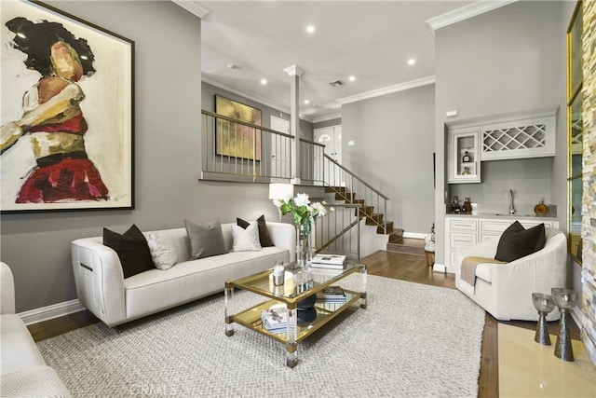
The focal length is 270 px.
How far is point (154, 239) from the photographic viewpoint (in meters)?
2.67

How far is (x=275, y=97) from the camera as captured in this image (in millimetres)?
6934

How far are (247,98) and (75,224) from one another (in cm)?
499

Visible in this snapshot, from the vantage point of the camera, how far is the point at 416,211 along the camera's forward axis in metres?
6.02

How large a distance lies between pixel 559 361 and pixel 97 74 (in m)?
4.49

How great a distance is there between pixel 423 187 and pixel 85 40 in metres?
6.05

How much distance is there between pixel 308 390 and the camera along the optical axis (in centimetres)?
149

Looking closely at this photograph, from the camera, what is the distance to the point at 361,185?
22.9ft

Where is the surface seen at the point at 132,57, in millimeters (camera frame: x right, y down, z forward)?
(-1843, -1578, 2982)

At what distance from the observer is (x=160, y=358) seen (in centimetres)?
180

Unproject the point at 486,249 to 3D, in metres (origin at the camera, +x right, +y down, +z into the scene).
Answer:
(2.18, 0.58, 3.09)

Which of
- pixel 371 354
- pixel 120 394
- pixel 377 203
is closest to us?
pixel 120 394

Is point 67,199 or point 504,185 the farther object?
point 504,185

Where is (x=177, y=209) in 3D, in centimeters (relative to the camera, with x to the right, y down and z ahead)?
(-156, 13, 346)

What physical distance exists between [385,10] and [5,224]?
481 centimetres

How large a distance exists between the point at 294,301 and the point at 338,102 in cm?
653

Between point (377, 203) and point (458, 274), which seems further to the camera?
point (377, 203)

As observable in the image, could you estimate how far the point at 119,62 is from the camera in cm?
289

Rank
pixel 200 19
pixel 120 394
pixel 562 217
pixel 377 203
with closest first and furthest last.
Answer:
pixel 120 394, pixel 562 217, pixel 200 19, pixel 377 203

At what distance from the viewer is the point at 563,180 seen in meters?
2.96

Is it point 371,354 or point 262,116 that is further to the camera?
point 262,116

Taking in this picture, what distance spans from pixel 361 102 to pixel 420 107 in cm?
147

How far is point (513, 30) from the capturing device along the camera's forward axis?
135 inches
